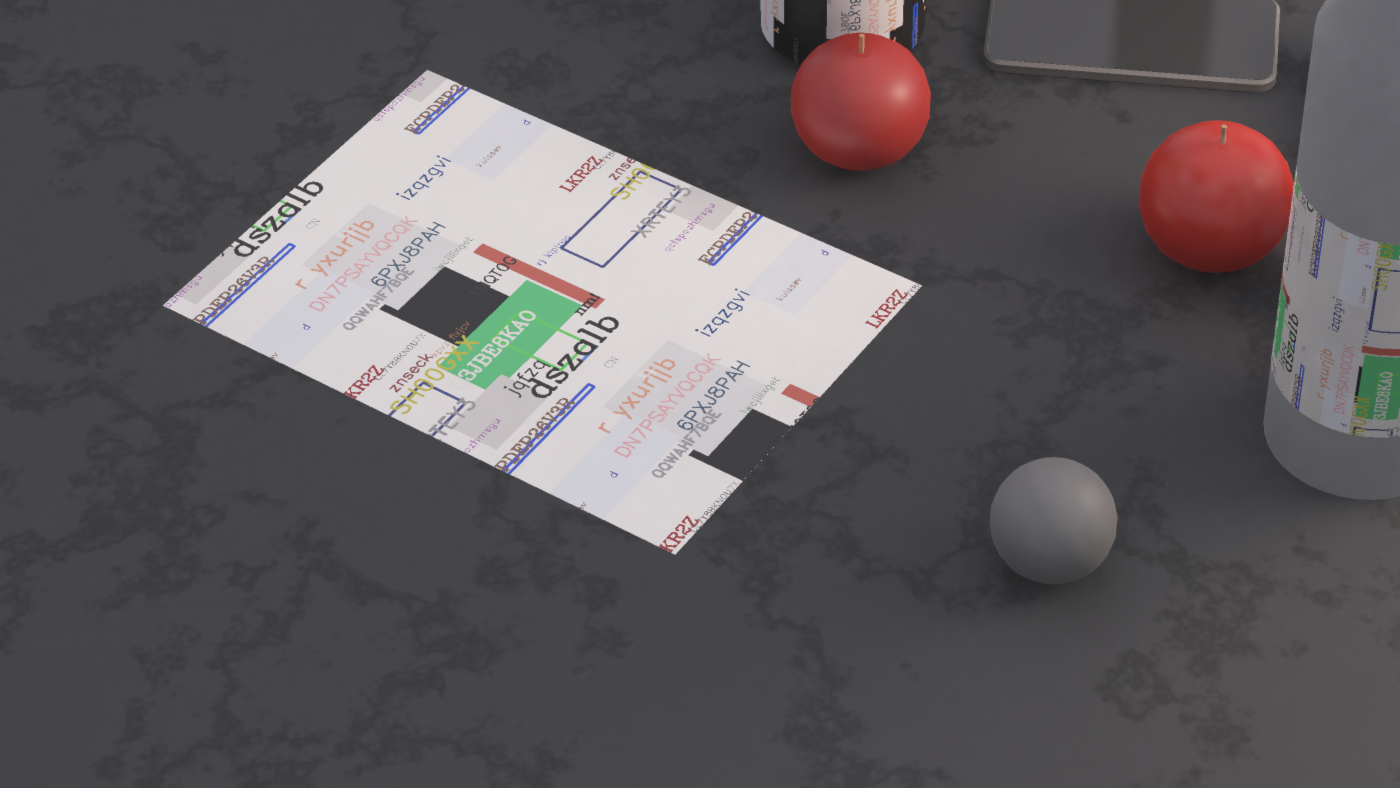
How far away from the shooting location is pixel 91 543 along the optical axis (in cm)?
165.6

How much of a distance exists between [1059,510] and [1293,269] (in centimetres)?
14.8

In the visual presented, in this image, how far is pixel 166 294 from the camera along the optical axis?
1773 mm

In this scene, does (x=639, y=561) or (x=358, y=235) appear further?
(x=358, y=235)

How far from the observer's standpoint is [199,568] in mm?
1645

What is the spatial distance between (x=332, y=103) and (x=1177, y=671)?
1.808 ft

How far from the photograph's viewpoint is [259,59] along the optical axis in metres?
1.898

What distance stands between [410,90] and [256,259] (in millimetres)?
143

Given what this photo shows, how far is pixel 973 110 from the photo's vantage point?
1860mm

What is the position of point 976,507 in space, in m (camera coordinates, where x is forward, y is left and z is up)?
(1.664, -0.125, -0.051)

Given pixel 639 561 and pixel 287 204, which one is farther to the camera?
pixel 287 204

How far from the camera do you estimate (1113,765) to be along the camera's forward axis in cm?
155.6

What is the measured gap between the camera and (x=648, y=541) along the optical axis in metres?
1.652

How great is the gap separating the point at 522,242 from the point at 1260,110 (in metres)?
0.380

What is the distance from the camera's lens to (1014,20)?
1.898 meters

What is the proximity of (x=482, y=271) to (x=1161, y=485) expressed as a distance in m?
0.347

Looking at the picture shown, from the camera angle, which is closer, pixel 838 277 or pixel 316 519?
pixel 316 519

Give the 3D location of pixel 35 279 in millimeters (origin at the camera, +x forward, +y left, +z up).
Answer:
(1782, 321, 55)

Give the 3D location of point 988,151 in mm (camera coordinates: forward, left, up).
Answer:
(1837, -144, 121)

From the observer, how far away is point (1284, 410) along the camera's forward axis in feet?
5.443

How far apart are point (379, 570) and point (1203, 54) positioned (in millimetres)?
526
